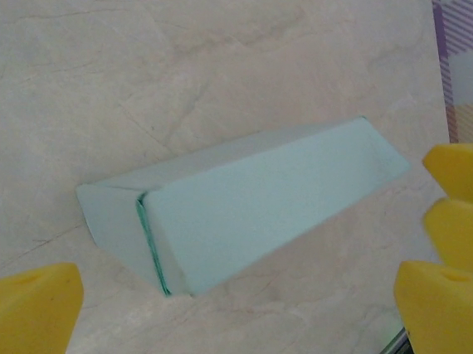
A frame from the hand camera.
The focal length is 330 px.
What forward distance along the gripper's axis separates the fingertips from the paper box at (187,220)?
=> 2.9 centimetres
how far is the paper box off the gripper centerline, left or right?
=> Left: 1.8 centimetres
